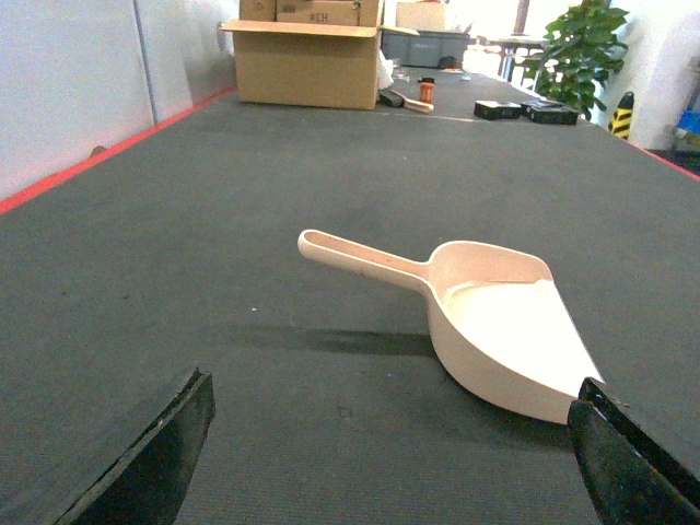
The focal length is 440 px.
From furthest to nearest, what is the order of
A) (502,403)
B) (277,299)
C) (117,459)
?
1. (277,299)
2. (502,403)
3. (117,459)

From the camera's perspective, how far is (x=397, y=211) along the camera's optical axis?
2.360ft

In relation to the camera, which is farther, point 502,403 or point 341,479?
point 502,403

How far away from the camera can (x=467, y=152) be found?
105.8cm

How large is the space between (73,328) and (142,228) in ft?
0.76

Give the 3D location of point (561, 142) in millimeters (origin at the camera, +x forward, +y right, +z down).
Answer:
(1185, 545, -343)

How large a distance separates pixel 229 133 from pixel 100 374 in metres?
0.86

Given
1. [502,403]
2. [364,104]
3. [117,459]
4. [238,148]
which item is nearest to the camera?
[117,459]

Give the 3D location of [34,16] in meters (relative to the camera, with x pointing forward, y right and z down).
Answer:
(0.756, -0.570, -0.438)

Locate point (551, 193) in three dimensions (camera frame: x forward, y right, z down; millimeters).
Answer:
(840, 367, -146)

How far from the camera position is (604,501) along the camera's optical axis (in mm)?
87

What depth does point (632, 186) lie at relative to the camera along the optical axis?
896 mm

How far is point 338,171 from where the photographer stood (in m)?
0.89

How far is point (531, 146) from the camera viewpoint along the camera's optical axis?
1138 millimetres

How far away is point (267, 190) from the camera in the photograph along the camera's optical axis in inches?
30.52

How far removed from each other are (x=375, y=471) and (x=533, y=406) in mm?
133

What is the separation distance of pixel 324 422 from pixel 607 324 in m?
0.33

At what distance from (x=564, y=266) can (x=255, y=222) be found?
0.44 meters

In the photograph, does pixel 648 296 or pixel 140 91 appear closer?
pixel 648 296

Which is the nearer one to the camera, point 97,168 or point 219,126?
point 97,168

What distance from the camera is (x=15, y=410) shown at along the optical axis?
33.6 centimetres

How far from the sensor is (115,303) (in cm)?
46.1

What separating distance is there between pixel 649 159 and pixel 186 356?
1164 mm
